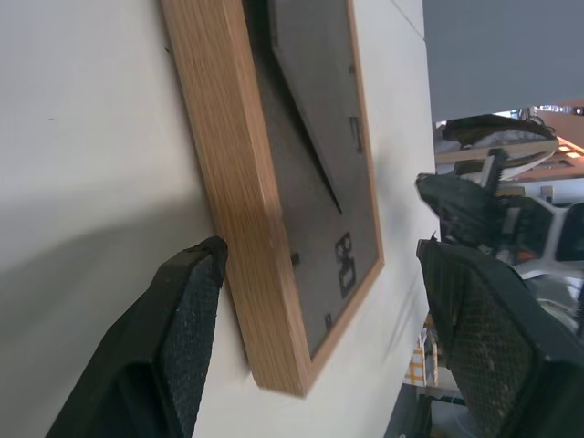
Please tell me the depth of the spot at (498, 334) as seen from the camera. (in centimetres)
6.5 centimetres

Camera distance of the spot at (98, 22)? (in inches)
3.6 inches

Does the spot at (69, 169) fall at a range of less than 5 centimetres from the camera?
nope

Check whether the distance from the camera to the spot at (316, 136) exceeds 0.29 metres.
nope

